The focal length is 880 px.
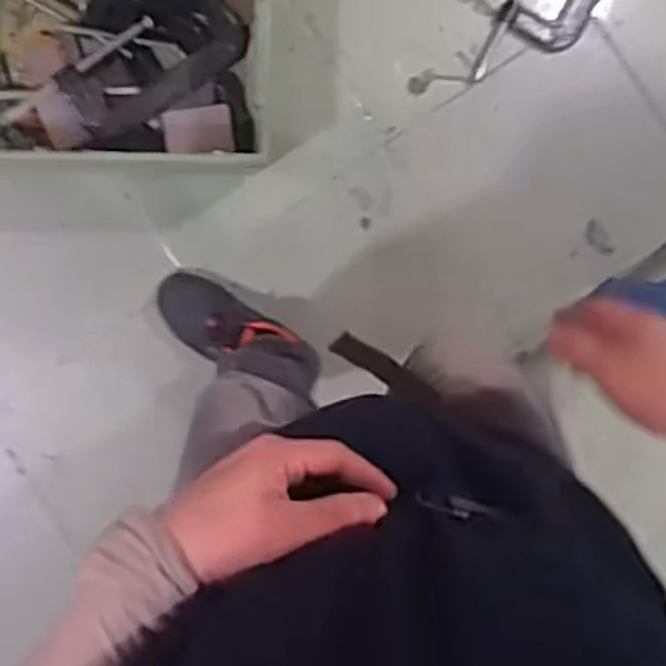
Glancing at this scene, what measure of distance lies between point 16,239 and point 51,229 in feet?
0.196

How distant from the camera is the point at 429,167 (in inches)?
57.62

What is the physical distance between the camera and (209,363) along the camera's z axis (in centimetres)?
137.9

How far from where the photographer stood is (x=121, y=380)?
1421 millimetres

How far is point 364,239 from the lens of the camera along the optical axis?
1.443 meters

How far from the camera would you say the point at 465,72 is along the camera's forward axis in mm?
1418

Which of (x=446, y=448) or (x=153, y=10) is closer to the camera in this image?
(x=446, y=448)

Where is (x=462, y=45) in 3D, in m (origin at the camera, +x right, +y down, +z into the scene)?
(0.205, -0.465, 1.409)

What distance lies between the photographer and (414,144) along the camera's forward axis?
1.449 m

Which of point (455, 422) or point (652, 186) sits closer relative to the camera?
point (455, 422)

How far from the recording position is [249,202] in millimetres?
1430

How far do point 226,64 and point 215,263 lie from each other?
0.328 meters

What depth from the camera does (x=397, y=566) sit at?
1.307 ft

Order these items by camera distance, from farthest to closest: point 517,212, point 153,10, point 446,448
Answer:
1. point 517,212
2. point 153,10
3. point 446,448

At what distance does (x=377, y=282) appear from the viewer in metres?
1.566

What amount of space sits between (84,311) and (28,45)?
440mm

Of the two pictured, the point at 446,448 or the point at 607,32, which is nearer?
the point at 446,448

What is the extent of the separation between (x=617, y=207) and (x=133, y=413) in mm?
861

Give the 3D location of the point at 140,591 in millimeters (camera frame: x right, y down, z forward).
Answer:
(-103, 136, 469)

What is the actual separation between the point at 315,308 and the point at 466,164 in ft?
1.138

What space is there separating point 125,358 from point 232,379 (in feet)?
1.605

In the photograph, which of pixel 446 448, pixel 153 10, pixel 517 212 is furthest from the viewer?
pixel 517 212

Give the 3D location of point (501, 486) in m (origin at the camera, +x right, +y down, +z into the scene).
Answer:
(0.099, 0.091, 0.558)
